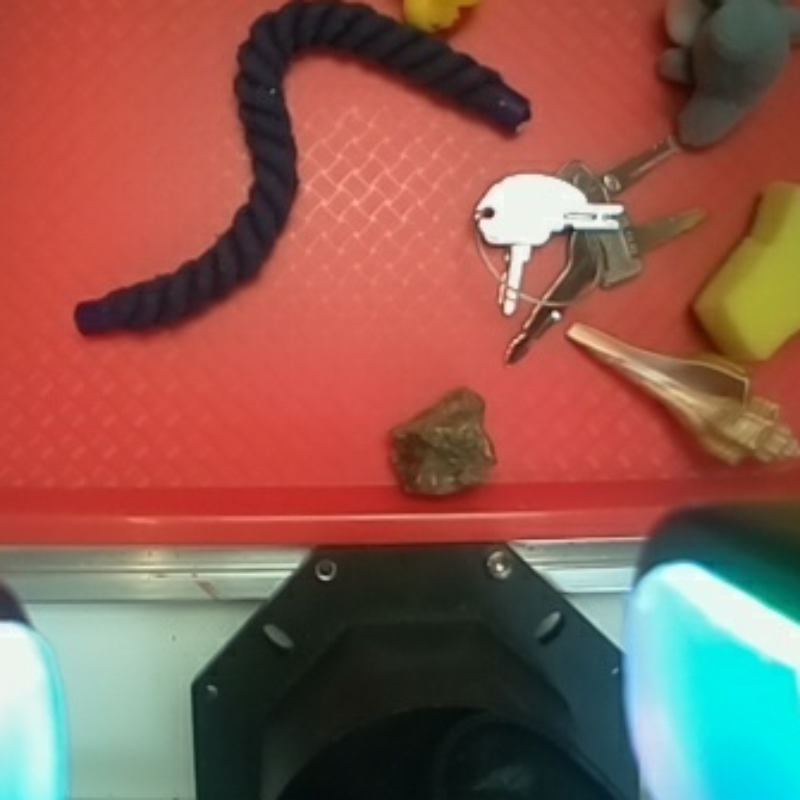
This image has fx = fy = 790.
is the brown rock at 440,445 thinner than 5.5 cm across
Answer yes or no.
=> Yes.
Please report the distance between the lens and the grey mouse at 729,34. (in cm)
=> 25.1 cm.
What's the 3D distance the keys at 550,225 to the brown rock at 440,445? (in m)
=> 0.088 m.
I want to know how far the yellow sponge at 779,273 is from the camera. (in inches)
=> 10.6 in.
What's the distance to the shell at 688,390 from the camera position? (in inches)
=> 10.8 in.
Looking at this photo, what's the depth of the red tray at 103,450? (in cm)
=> 27.9 cm.
